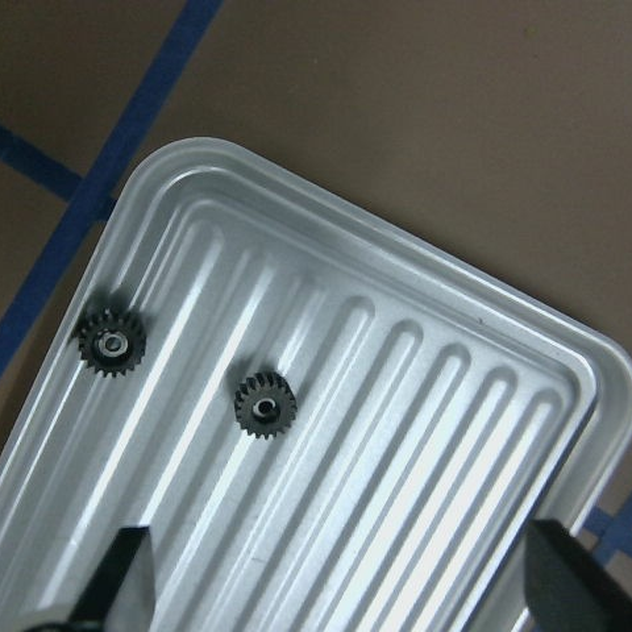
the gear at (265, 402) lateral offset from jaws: 0.020 m left.
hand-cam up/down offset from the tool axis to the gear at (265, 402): 0.022 m up.
